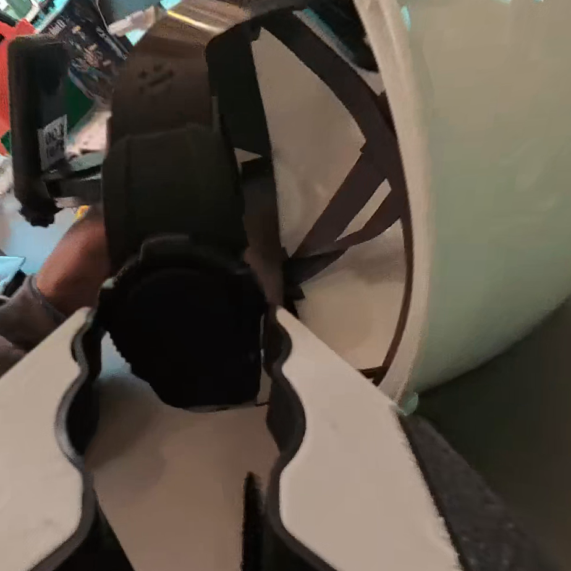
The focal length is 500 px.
Prompt: Find out if the point at (380, 228) is farther than 200 mm from the camera
Response: Yes

Prompt: Range to the point at (269, 567)?
Response: About 72 mm

Prompt: The point at (57, 83) is how far from the camera?
Response: About 345 mm

Prompt: How far from the point at (57, 83) is the point at (269, 567)?
Response: About 364 mm

Prompt: Is the point at (109, 516) set back farther from the camera than the point at (471, 173)?
Response: Yes

